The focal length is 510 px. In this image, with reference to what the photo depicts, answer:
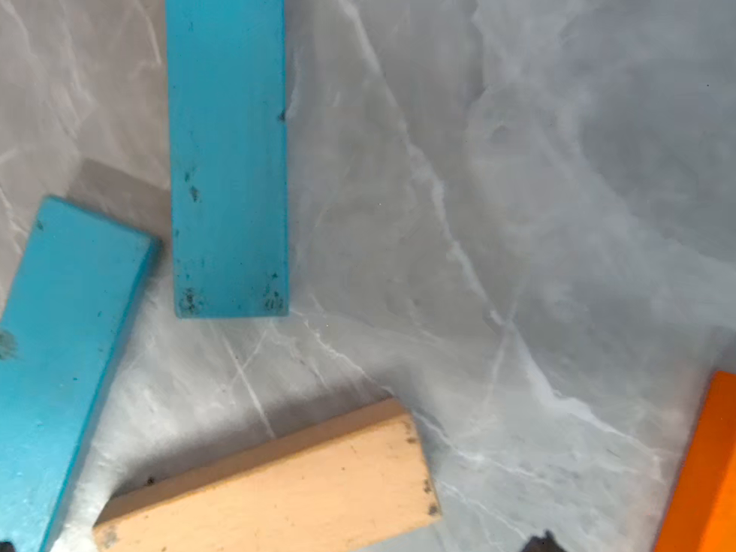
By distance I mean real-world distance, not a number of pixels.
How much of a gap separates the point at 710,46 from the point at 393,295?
113 millimetres

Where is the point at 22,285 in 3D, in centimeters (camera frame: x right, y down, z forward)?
(-8.9, 0.2, 11.6)

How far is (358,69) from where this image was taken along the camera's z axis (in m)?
0.146

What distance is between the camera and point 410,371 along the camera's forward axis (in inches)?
6.08

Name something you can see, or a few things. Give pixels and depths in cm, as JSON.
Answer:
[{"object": "tan block", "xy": [268, 512], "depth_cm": 13.3}]

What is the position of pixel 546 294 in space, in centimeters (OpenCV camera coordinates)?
(5.0, 0.5, 16.1)

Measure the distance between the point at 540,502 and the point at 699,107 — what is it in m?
0.117

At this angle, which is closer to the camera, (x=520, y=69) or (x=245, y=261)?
(x=245, y=261)

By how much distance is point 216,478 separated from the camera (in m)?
0.133

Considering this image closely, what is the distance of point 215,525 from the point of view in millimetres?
131

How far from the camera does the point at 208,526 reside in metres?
0.130

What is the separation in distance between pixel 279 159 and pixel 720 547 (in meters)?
0.157

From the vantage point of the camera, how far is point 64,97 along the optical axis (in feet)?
0.423

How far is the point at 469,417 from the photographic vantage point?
0.159 metres

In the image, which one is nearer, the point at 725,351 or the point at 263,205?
the point at 263,205

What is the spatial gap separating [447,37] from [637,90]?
57 millimetres

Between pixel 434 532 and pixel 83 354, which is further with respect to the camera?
pixel 434 532

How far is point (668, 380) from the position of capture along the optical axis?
170 mm
